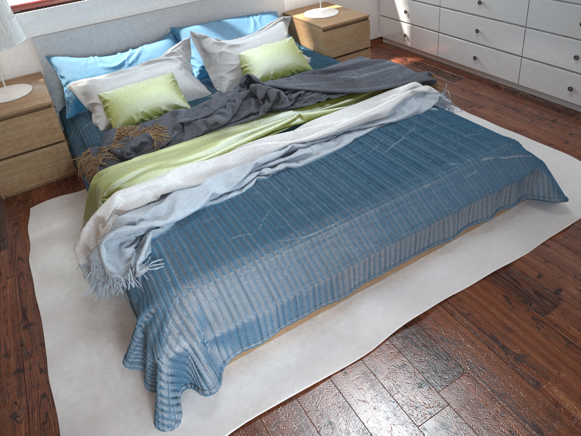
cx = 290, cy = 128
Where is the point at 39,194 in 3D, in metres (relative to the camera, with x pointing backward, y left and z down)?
(-2.93, 1.49, 0.39)

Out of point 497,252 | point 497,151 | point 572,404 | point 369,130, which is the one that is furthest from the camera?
point 369,130

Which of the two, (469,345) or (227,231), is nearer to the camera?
(469,345)

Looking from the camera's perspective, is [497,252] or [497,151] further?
[497,151]

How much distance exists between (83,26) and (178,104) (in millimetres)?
983

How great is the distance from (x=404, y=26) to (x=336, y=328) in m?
3.08

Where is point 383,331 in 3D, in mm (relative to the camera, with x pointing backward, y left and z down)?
(-1857, -350, 761)

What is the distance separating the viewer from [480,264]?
6.90 ft

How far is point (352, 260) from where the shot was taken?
6.29 feet

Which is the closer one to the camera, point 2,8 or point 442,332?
point 442,332

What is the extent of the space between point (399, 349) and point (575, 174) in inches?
57.9

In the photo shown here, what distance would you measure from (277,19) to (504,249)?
7.43ft

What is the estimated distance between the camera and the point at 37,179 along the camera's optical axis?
2962mm

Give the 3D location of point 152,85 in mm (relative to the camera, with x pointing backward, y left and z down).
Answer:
(-2980, 831, -257)

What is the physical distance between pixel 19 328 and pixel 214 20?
2454 mm

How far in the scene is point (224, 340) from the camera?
1713mm

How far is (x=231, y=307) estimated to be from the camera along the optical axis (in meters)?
1.74

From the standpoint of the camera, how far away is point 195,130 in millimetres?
2640

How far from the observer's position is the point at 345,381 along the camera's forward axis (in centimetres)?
171

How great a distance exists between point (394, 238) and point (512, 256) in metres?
0.56

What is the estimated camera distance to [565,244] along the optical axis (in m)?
2.18

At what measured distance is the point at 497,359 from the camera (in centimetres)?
173

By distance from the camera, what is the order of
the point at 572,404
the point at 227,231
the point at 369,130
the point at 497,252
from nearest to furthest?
the point at 572,404
the point at 227,231
the point at 497,252
the point at 369,130
